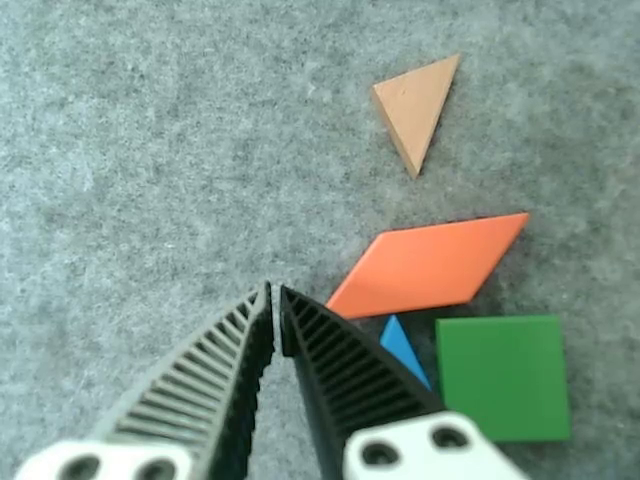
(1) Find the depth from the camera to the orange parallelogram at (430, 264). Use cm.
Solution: It's 13.6 cm away.
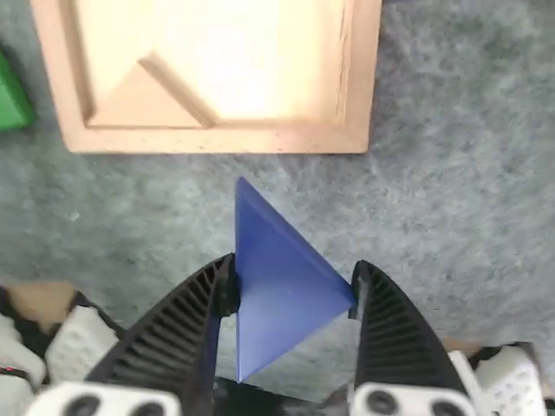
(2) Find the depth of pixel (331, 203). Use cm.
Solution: It's 18.2 cm away.
